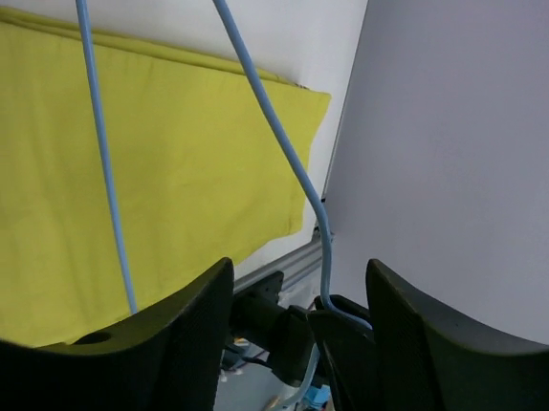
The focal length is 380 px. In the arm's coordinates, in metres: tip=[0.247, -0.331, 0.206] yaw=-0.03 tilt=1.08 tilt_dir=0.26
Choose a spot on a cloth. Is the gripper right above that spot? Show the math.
Cloth: pixel (208, 187)
Where the gripper would land: (40, 170)
Error right in the image ≈ 0.128 m
Error up in the image ≈ -0.076 m
Image right, in the arm's axes = (cos(yaw), sin(yaw)) = (cos(-0.03), sin(-0.03)) = (1.000, -0.030)
Image up, in the arm's axes = (-sin(yaw), cos(yaw)) = (0.030, 1.000)
Move = error right × image right + error up × image up = 0.128 × (1.000, -0.030) + (-0.076) × (0.030, 1.000) = (0.126, -0.080) m
Target = tip + move = (0.247, -0.331) + (0.126, -0.080) = (0.373, -0.411) m
Distance to move = √(0.126² + (-0.080)²) = 0.149 m
Lined up (within 0.02 m)? 0.149 ≥ 0.02, so no
